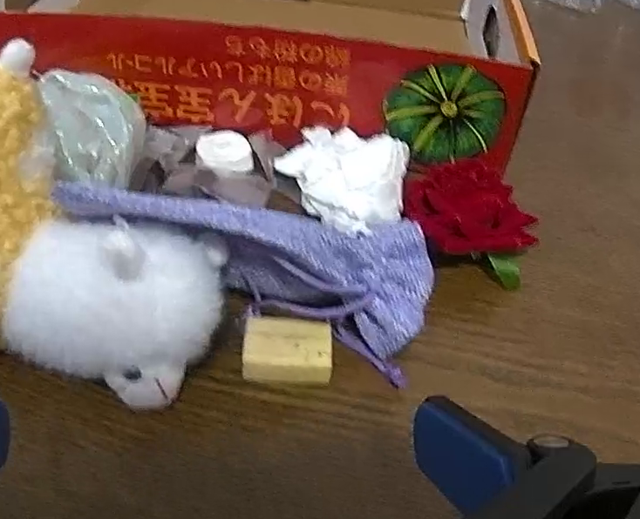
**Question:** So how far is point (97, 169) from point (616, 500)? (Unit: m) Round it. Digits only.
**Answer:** 0.22

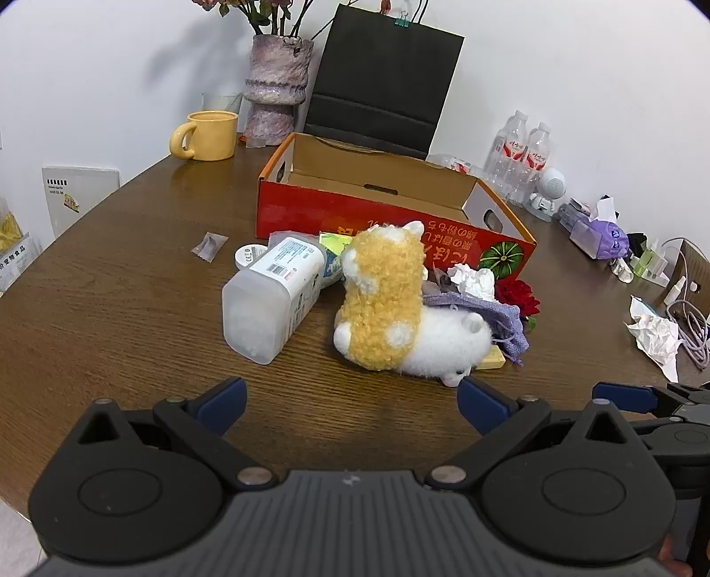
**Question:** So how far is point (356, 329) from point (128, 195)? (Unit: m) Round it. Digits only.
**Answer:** 0.39

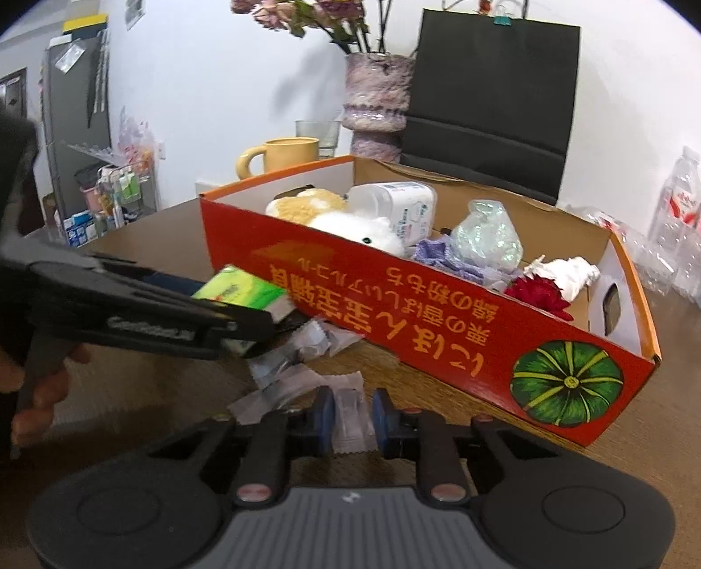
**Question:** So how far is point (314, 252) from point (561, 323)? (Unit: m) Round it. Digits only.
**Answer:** 0.14

